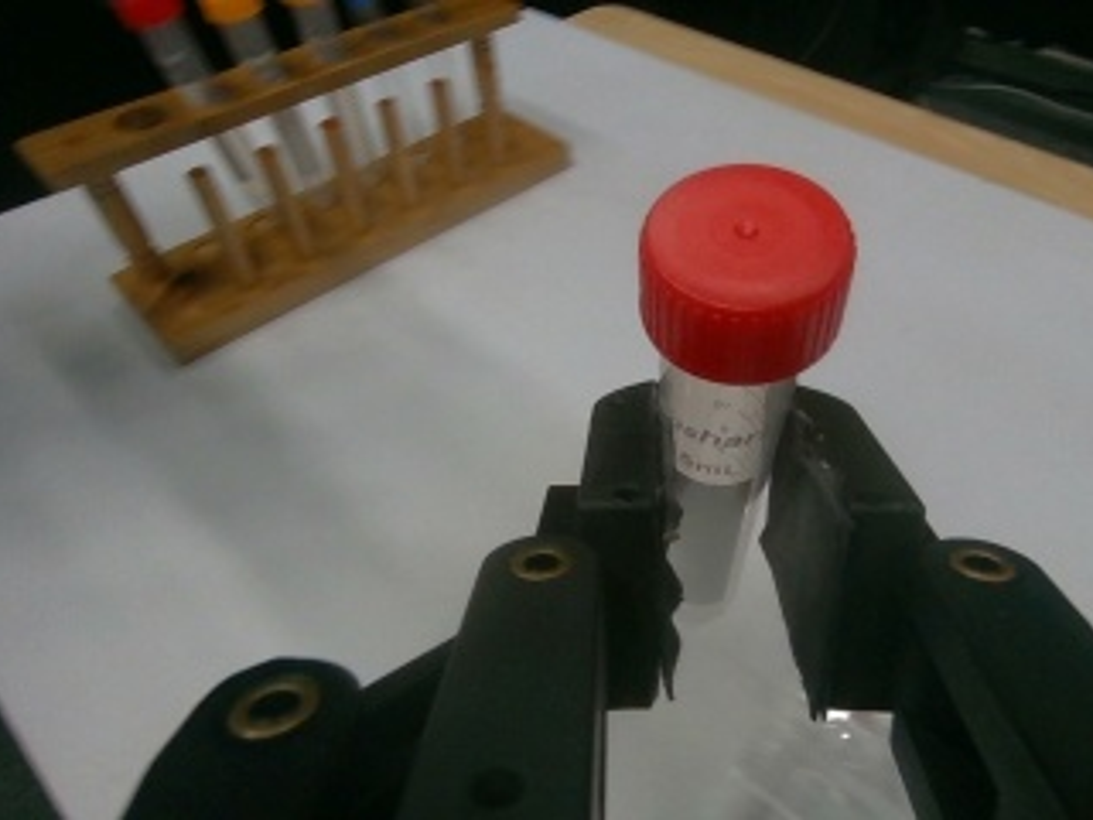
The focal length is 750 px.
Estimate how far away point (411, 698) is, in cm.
6.2
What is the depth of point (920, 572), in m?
0.07
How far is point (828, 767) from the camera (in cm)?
22.2
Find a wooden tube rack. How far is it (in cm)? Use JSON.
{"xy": [206, 288], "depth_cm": 34.7}
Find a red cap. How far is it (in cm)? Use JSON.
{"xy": [749, 247], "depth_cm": 5.7}
